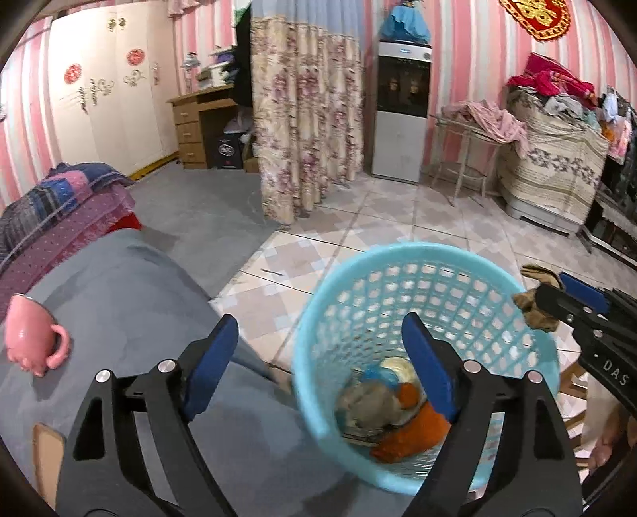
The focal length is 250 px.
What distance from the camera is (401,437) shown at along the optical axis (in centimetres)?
23.9

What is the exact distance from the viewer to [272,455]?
114 millimetres

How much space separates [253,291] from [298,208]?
0.47m

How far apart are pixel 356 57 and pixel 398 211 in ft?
3.05

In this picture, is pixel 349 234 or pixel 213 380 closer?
pixel 213 380

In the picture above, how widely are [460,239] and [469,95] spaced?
3.899 ft

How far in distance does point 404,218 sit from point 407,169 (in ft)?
1.72

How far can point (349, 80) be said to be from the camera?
1.08 metres

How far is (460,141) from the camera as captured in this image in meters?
1.50

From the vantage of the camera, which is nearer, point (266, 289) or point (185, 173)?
point (266, 289)

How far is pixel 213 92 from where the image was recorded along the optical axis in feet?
5.03

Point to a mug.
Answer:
[31,334]

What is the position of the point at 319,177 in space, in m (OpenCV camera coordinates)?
(0.007, -0.383, 1.210)

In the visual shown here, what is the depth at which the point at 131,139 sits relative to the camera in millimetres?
1769

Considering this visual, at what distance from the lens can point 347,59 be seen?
99.3 cm

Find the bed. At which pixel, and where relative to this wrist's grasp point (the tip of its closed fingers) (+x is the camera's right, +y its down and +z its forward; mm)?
[119,286], offset (-230, 4, 83)

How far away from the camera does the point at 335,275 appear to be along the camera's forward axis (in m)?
0.23

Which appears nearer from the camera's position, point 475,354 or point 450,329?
point 475,354

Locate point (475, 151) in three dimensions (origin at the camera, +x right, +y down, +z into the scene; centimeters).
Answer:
(117.3, -76.0, 145.7)
